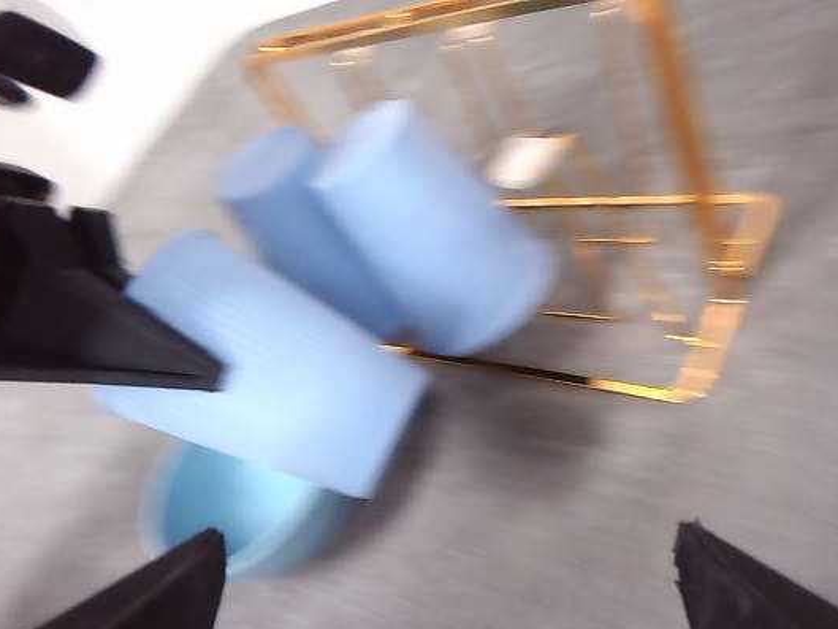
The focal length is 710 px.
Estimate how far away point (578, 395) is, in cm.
36.7
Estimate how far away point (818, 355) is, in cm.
31.5
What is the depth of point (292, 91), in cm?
77.5
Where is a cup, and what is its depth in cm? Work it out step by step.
Position in the image: (314, 404)
Opposite edges: (220, 450), (300, 288)
Span in pixels = √((300 - 220)² + (450 - 288)²) = 181 px
Real span ≈ 6.6 cm
Depth = focal length · real span / span in pixels = 710 · 6.6 / 181 = 25.9 cm
